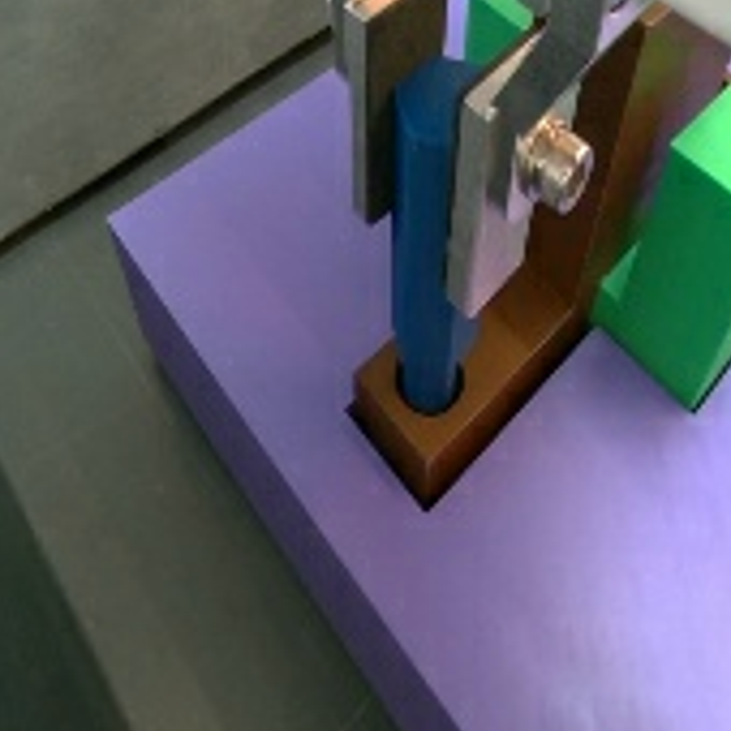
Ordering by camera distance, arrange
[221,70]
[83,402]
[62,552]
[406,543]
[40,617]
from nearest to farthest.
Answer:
[406,543]
[40,617]
[62,552]
[83,402]
[221,70]

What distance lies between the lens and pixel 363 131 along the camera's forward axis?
0.466 feet

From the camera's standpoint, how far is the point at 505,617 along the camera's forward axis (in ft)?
0.541

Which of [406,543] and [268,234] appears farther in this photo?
[268,234]

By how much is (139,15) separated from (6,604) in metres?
0.214

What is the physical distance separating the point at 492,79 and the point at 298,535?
0.391 ft

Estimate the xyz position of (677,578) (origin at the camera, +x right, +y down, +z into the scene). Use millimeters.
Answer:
(80, 41, 168)

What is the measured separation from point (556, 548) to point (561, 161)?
0.087 m

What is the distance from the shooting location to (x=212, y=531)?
0.771 ft

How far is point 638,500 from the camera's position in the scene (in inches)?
7.04

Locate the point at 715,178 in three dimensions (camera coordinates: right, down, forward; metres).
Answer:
(0.084, -0.034, 0.157)

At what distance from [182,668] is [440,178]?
5.72 inches

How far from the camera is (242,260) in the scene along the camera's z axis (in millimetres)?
220

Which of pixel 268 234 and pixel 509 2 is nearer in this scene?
pixel 509 2

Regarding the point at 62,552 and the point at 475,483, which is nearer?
the point at 475,483

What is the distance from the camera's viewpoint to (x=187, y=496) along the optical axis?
241 mm

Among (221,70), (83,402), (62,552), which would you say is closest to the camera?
(62,552)

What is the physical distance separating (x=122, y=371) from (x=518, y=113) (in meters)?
0.200

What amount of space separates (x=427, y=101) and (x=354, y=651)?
0.412 feet

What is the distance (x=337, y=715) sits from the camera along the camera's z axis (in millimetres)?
205

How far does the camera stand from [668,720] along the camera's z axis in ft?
0.501

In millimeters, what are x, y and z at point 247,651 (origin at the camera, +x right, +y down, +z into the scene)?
(-37, 68, 215)

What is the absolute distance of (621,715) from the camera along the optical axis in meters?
0.153
